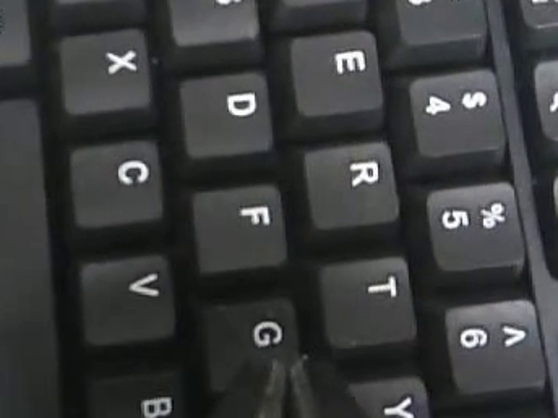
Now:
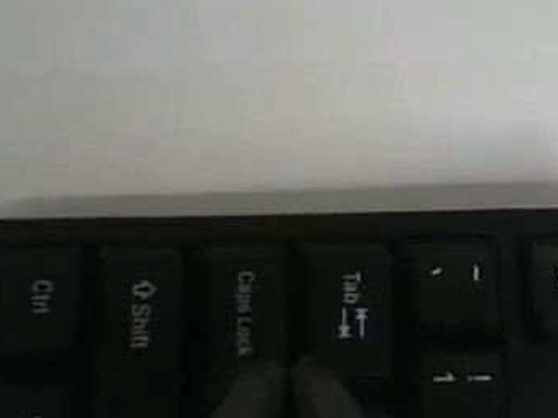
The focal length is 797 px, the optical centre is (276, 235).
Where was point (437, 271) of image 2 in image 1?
out of view
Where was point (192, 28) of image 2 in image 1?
out of view
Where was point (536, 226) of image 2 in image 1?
out of view
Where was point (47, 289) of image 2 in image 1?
out of view
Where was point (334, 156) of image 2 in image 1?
out of view
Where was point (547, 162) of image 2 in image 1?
out of view
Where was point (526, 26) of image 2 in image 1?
out of view
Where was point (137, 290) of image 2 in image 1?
out of view
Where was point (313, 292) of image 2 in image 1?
out of view
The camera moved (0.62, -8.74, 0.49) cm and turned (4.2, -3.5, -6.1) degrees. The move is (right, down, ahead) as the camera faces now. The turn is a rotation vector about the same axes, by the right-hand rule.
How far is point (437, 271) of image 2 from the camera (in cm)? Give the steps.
In image 1: out of view, so can't triangulate
Depth ≈ 14.1 cm
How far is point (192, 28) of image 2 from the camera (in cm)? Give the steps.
In image 1: out of view, so can't triangulate
Depth ≈ 17.5 cm
